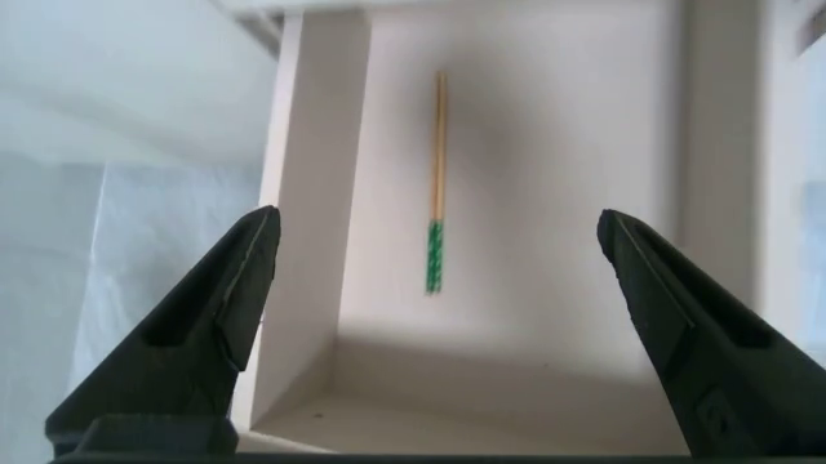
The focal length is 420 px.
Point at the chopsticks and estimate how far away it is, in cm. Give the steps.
Position in the image: (439, 181)
Endpoints: (433, 294), (444, 74)
Apparent size = sqrt((444 - 433)**2 + (294 - 74)**2) = 220 px
Actual size ~ 22.6 cm
Depth = focal length * actual size / apparent size = 420 * 22.6 / 220 = 43.1 cm
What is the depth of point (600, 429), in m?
0.37
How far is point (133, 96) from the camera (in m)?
0.53
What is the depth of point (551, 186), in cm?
40.2
